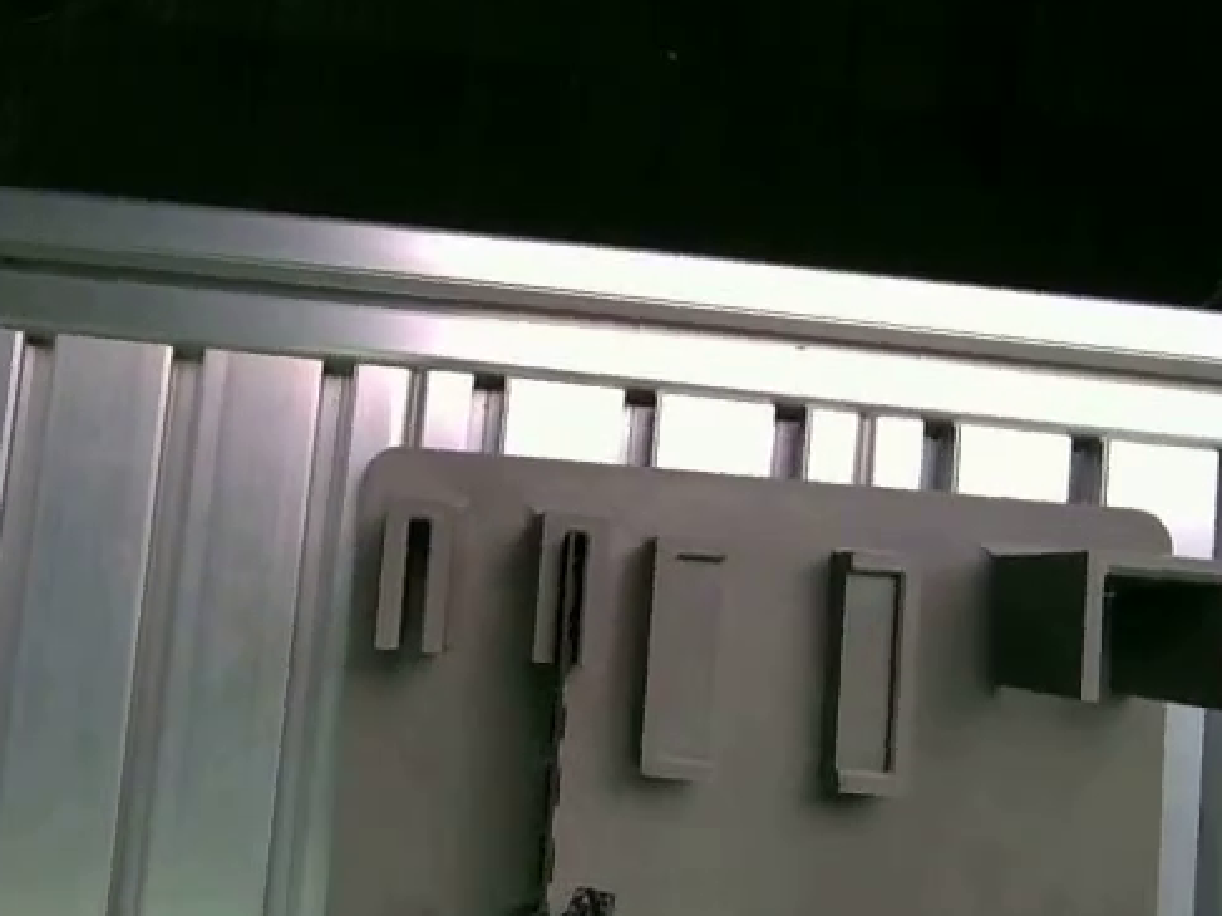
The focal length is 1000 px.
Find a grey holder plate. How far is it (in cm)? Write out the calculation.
Pixel: (856, 839)
Endpoints: (338, 744), (1158, 814)
Size in the image = √((1158 - 338)² + (814 - 744)²) = 823 px
Physical size ≈ 20.8 cm
Distance = focal length · physical size / size in the image = 1000 · 20.8 / 823 = 25.3 cm
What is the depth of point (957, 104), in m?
1.049
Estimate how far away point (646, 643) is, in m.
0.241
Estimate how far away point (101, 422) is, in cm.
25.6
